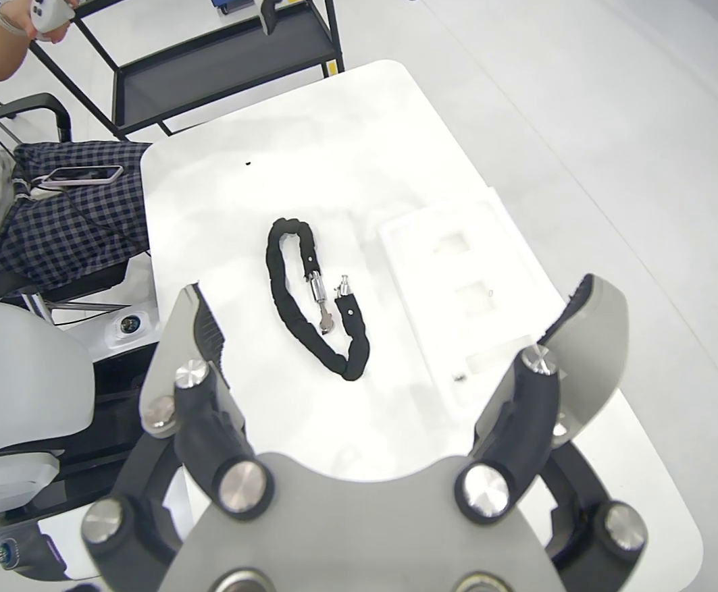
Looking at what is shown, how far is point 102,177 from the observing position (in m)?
0.692

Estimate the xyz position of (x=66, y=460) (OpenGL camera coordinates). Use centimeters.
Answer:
(-63.5, -35.8, -71.2)

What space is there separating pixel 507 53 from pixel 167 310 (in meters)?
1.872

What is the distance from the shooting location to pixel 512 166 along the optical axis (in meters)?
1.240

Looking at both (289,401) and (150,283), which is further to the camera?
(150,283)

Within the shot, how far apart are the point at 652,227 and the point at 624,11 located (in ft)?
4.888

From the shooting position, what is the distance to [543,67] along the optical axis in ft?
4.607

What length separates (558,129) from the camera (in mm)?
1272

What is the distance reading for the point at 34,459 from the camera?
41.5cm

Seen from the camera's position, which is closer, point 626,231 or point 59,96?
point 626,231

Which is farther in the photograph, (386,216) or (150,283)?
(150,283)

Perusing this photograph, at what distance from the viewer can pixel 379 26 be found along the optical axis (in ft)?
5.311

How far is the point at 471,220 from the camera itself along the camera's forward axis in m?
0.494

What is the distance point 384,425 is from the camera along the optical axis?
1.499 feet

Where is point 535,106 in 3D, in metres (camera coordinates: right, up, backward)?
(0.791, 0.850, -1.330)

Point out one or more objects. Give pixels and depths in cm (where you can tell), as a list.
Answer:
- chain (294, 300)
- black shelf cart (226, 57): 104.2 cm
- key (326, 321): 50.3 cm

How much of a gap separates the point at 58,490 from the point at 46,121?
2.026 metres

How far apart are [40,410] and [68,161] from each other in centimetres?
59.6
